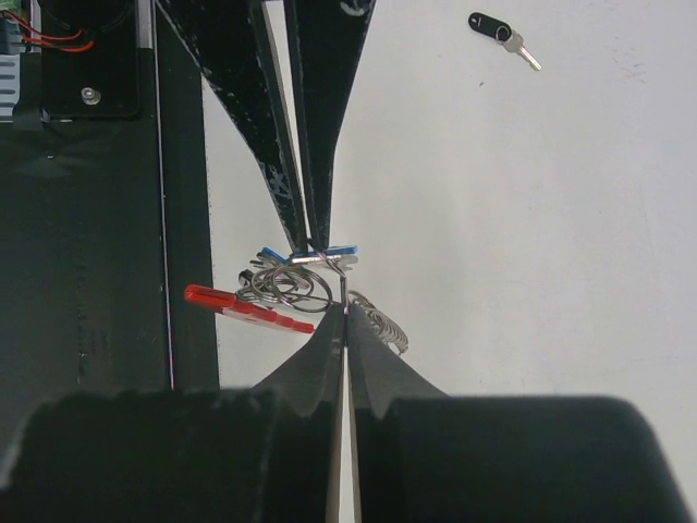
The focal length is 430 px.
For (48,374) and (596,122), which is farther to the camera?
(596,122)

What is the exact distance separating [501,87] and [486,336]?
25.3 cm

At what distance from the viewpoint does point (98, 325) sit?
32.0 centimetres

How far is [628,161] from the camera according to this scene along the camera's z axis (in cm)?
45.3

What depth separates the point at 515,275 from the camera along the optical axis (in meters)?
0.405

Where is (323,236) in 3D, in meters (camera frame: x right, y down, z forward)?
(-0.008, -0.010, 0.137)

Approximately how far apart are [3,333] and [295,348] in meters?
0.212

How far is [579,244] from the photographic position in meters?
0.425

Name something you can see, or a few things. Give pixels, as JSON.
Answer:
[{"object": "blue-headed key", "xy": [329, 252]}, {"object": "keyring", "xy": [248, 306]}]

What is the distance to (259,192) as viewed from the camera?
1.191ft

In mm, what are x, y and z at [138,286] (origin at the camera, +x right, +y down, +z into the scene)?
(-165, 15, 330)

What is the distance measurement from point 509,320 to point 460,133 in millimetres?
186

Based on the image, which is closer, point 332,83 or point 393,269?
point 332,83

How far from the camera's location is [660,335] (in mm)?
431

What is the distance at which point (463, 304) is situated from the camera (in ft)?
1.276

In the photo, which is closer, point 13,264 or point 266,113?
point 266,113

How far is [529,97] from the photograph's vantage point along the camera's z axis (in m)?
0.438

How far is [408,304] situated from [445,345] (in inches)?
1.97
